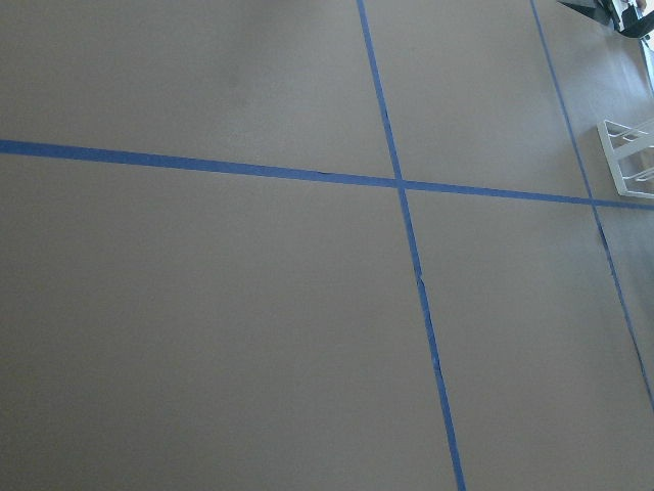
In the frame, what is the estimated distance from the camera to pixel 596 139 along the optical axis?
31.20 inches

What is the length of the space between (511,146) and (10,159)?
1.874ft

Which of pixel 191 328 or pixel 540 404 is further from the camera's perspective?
pixel 540 404

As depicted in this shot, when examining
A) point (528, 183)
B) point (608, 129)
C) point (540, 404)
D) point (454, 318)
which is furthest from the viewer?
point (608, 129)

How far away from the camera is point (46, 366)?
290 mm

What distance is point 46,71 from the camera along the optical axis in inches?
13.41

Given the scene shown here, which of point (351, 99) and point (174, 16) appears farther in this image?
point (351, 99)

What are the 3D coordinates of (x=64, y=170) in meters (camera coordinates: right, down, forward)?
(-0.182, -0.054, 0.328)

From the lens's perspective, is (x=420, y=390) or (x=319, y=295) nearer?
(x=319, y=295)

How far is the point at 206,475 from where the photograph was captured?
32.1 centimetres

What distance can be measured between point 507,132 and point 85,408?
0.591 metres

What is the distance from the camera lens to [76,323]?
305 mm

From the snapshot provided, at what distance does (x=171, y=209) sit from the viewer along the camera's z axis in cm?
36.1

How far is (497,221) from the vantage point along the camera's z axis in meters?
0.579

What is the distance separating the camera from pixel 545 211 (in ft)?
2.112

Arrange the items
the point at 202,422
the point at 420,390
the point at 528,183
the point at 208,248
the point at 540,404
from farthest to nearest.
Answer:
1. the point at 528,183
2. the point at 540,404
3. the point at 420,390
4. the point at 208,248
5. the point at 202,422

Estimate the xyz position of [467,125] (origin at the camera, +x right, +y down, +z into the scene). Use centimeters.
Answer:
(17.8, -15.6, 60.3)

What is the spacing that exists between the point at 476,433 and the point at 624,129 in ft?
2.209

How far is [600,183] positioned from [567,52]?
0.252 metres

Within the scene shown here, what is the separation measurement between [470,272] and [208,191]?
0.300m

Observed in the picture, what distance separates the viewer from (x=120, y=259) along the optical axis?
331 millimetres

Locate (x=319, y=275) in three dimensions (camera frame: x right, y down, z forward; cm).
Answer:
(-0.7, 2.4, 41.6)

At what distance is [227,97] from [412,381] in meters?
0.305
